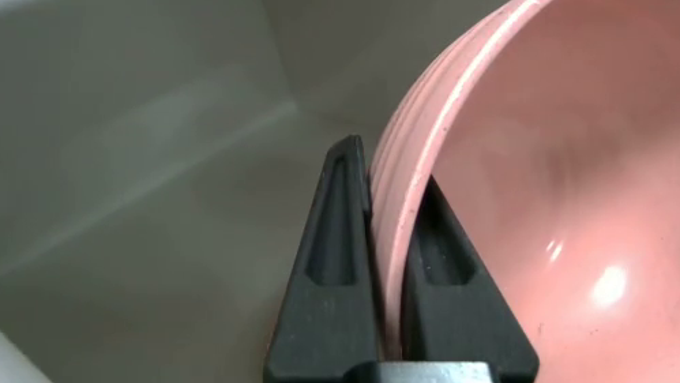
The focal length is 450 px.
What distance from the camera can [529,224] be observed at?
165 mm

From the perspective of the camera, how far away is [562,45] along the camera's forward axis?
13.3 cm

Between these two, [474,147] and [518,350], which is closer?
[518,350]

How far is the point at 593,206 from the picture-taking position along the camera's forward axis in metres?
0.166

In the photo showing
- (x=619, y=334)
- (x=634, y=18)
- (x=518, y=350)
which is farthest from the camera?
(x=619, y=334)

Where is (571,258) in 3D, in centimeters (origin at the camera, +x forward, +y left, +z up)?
(16.8, -8.7, -2.5)

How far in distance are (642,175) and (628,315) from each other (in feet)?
0.165

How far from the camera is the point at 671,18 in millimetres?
121

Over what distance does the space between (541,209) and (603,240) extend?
26 millimetres

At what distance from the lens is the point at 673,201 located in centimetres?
15.6

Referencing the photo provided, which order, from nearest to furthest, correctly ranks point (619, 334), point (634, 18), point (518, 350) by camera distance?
point (518, 350) → point (634, 18) → point (619, 334)

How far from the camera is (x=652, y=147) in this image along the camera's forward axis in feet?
0.507

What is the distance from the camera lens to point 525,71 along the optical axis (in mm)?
137

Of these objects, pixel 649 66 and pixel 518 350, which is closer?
pixel 518 350

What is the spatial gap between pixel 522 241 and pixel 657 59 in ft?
0.240

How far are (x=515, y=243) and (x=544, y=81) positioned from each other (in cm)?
5.9

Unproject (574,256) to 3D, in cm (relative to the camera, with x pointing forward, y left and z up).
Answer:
(16.7, -8.8, -2.5)

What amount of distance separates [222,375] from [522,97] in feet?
1.008

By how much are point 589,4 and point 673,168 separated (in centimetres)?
7.3

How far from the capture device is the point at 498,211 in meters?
0.159

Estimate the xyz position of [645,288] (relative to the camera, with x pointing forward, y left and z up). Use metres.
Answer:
(0.159, -0.109, -0.035)

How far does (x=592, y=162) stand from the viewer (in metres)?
0.162

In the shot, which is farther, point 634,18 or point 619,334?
point 619,334
